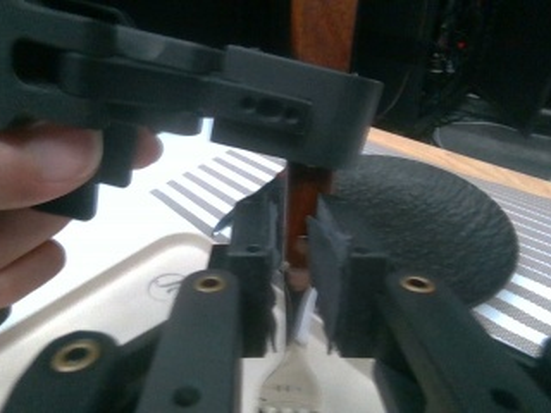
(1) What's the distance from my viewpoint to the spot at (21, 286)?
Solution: roughly 12.7 centimeters
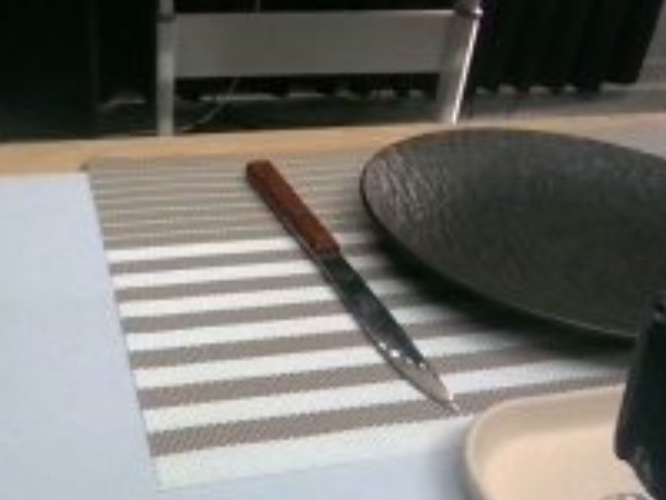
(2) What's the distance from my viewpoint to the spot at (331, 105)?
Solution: roughly 236.0 centimeters
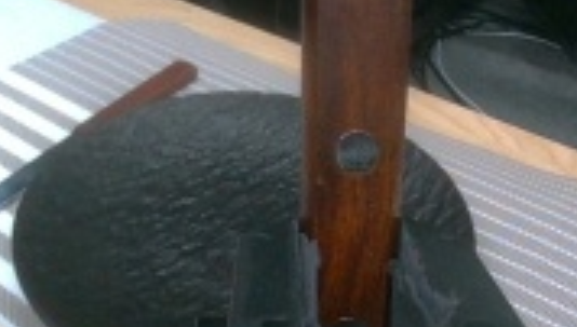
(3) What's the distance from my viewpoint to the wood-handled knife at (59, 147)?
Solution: roughly 35.9 centimeters
